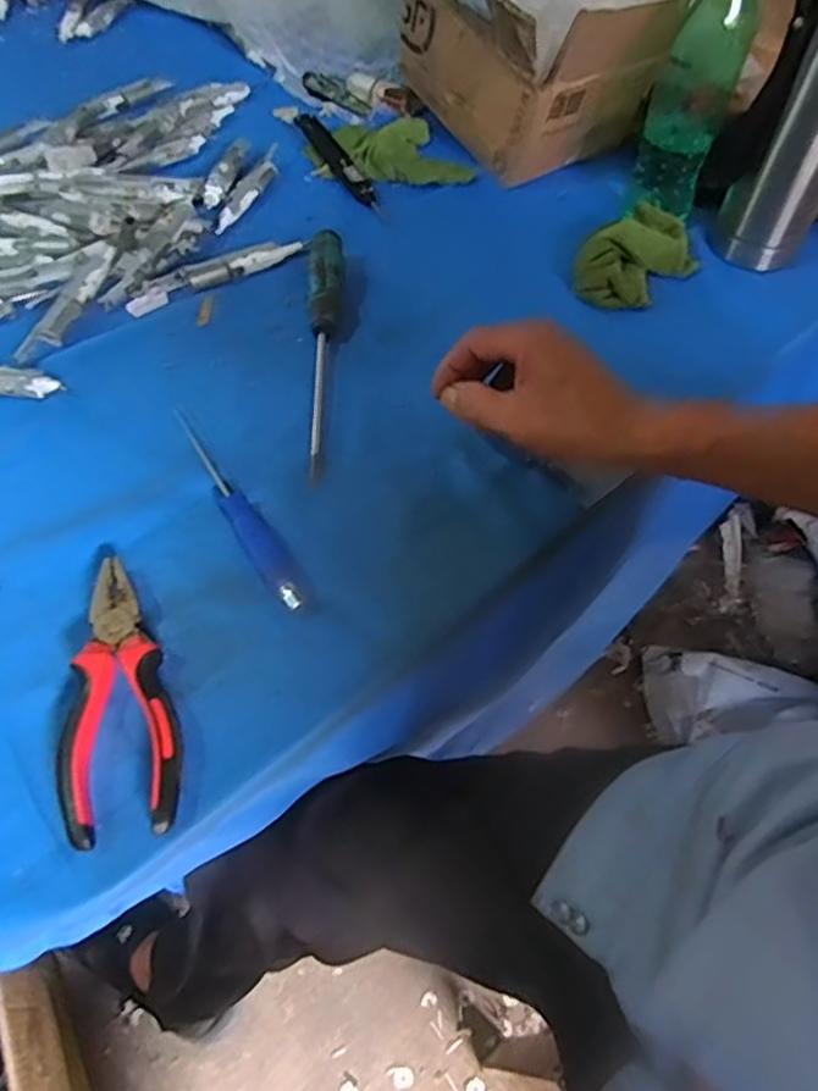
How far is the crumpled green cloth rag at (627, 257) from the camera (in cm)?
61.6
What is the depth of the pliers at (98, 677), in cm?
39.2
